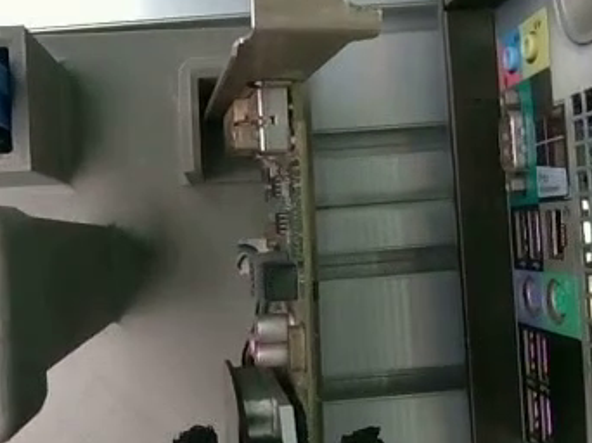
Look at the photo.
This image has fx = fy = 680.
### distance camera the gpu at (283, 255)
About 15.3cm from the camera.

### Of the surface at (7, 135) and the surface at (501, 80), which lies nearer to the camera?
The surface at (7, 135) is closer to the camera.

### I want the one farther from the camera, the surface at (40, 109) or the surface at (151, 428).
The surface at (151, 428) lies farther out.

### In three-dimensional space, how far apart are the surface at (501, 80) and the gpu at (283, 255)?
Close to 10.1cm.

